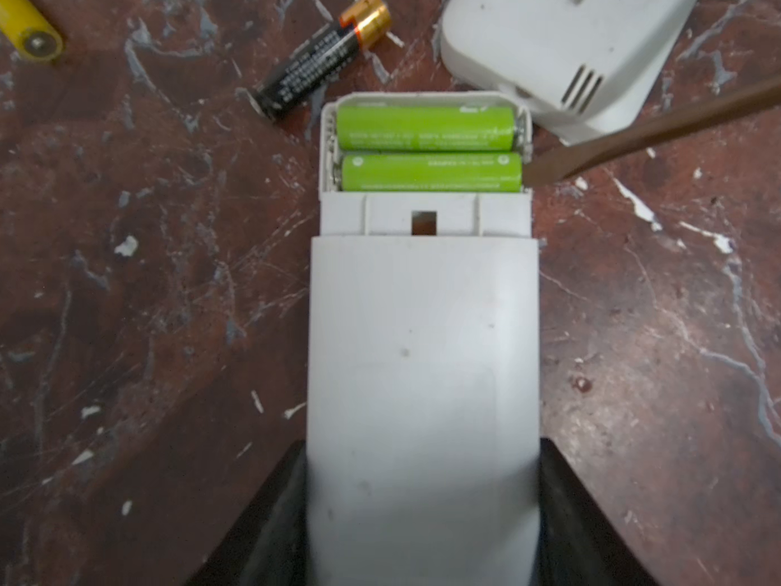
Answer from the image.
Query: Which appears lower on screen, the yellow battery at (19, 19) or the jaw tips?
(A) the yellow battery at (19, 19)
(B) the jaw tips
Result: (B)
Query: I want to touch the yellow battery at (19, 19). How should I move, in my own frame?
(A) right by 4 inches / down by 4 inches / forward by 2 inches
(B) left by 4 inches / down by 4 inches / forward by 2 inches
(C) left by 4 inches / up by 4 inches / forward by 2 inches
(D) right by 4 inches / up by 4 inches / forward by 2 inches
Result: (C)
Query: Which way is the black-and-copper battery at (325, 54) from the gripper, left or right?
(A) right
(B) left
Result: (B)
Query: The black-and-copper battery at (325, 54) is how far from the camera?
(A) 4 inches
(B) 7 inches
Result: (A)
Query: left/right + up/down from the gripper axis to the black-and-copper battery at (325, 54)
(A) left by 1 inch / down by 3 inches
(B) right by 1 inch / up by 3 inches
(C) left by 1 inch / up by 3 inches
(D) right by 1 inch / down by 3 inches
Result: (C)
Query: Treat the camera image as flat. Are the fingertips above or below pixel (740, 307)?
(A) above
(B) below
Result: (B)
